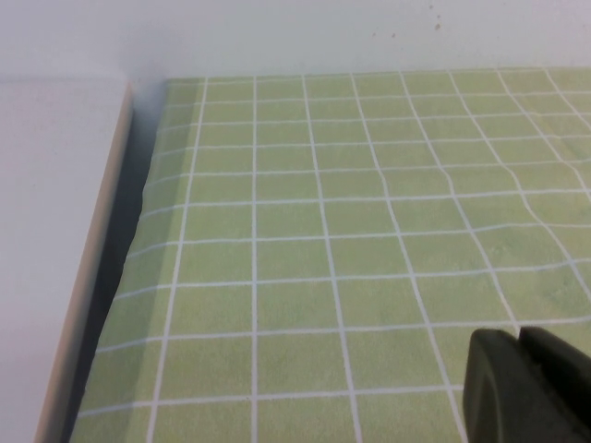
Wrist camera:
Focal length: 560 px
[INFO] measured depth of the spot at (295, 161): 467 mm.
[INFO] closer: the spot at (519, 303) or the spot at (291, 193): The spot at (519, 303).
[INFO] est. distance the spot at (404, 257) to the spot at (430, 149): 143 mm.
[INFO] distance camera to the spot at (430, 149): 477 mm.
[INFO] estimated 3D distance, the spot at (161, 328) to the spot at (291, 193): 154 mm.
